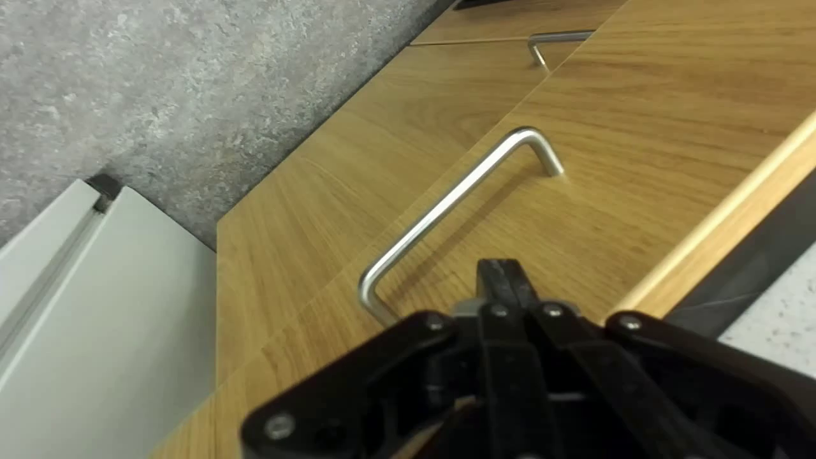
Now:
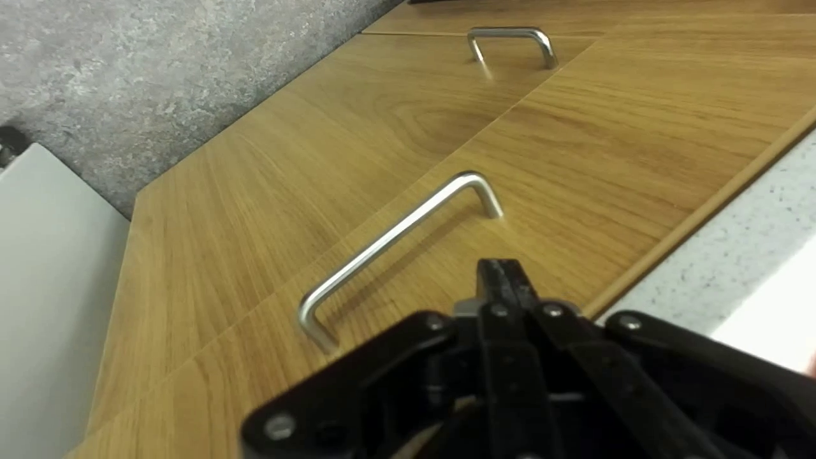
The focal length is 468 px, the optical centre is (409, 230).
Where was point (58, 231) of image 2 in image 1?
[156, 265]
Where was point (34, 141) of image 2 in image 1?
[124, 185]
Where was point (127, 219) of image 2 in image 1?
[209, 247]
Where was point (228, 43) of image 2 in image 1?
[285, 71]
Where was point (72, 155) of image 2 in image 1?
[156, 194]
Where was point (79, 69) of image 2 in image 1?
[156, 114]
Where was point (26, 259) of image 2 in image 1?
[135, 296]
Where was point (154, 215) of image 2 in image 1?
[238, 244]
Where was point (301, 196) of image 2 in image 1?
[379, 217]
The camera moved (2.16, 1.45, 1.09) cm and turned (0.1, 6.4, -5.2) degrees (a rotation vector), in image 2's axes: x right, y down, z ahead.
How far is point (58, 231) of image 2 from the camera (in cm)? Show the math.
Match in image 1: (156, 265)
Lens distortion: small
Without the rotation = (156, 265) rotated by (-0.1, -6.4, 5.2) degrees = (81, 241)
Shift in x = 81 − 58 = 23 px
Pixels from centre = 81 − 409 = -328 px
Depth = (focal length × move right − pixels from centre × move ahead) / shift = (468 × 2.16 − (-328) × 1.09) / 23 = (1010.88 − (-357.52)) / 23 = 1368.4 / 23 = 59.5 cm
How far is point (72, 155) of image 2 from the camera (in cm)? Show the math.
Match in image 1: (156, 194)
Lens distortion: small
Without the rotation = (156, 194) rotated by (-0.1, -6.4, 5.2) degrees = (89, 165)
Shift in x = 89 − 72 = 17 px
Pixels from centre = 89 − 409 = -320 px
Depth = (focal length × move right − pixels from centre × move ahead) / shift = (468 × 2.16 − (-320) × 1.09) / 17 = (1010.88 − (-348.8)) / 17 = 1359.68 / 17 = 80.0 cm
